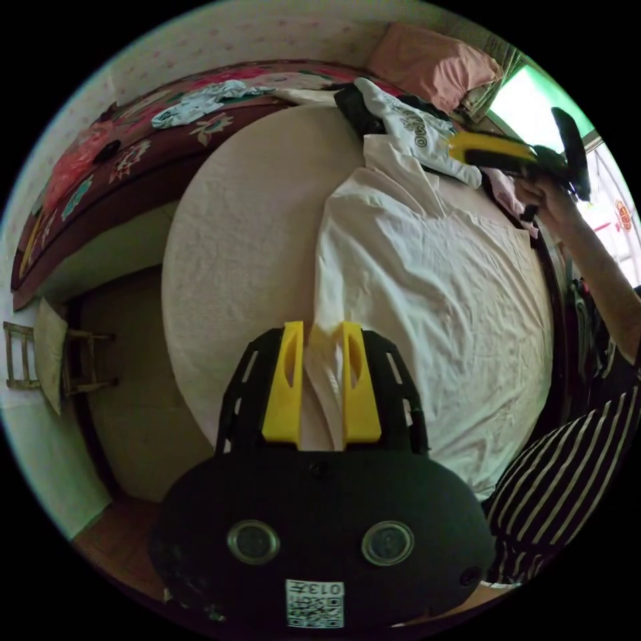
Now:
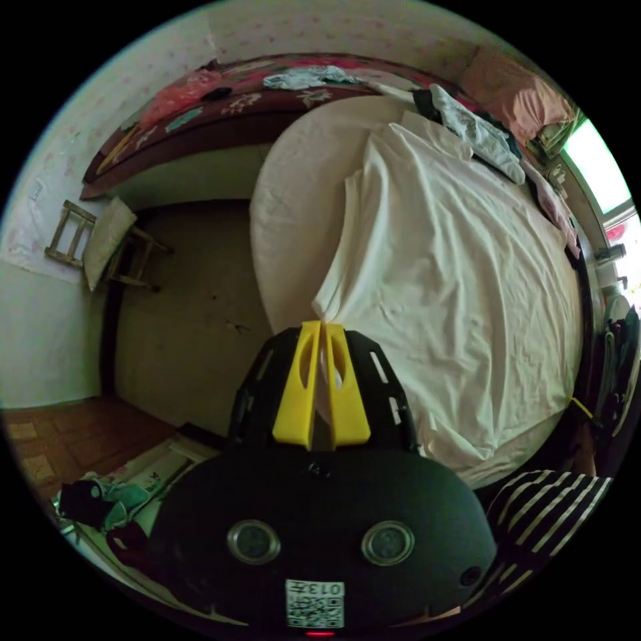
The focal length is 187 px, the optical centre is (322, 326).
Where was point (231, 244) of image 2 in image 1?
hidden
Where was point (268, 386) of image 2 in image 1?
on the gripper
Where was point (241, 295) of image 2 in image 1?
hidden
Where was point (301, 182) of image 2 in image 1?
[223, 329]
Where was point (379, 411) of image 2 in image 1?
on the gripper
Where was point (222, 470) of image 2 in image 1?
on the gripper
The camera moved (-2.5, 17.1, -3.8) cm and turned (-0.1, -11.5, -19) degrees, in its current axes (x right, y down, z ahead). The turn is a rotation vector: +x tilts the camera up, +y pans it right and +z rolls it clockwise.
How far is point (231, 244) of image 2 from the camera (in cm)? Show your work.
In image 1: hidden, so can't triangulate
Depth ≈ 93.6 cm
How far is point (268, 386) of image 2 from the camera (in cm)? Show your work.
In image 1: it moves with the camera, so can't triangulate
Depth ≈ 7.7 cm
